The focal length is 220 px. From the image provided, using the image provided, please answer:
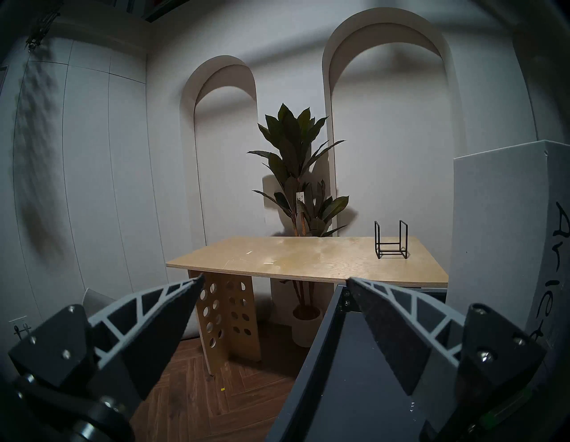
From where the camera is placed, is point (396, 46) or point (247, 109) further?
point (247, 109)

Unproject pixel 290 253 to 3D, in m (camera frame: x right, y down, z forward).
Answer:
(0.051, 0.165, 1.067)

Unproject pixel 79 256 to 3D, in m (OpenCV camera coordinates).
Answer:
(-1.509, 0.276, 1.387)

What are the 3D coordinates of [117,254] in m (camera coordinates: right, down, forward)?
(-1.392, 0.293, 1.698)

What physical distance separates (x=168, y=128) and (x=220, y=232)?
1069 mm

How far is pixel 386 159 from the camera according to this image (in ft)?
4.597

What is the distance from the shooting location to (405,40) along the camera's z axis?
1.204 metres

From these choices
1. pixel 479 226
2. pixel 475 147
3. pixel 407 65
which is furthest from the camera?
pixel 407 65

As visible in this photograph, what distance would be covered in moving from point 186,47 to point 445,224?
249.3cm

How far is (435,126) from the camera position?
1241 mm

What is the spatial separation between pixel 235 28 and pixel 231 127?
79.1cm

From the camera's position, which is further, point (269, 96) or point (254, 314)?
point (269, 96)

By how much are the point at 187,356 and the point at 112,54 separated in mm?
2543

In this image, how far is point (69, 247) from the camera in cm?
131.3

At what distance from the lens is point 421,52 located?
46.44 inches

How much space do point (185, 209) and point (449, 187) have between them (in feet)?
6.796

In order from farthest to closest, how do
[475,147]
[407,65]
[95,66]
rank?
[95,66] > [407,65] > [475,147]

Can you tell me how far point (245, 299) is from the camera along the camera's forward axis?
126.8 centimetres

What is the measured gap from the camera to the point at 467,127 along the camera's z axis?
1025mm

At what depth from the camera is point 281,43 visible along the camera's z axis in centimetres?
136.6

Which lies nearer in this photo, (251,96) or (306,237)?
(306,237)

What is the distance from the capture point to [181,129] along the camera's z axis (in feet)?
6.047

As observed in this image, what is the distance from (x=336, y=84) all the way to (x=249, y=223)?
1280 mm
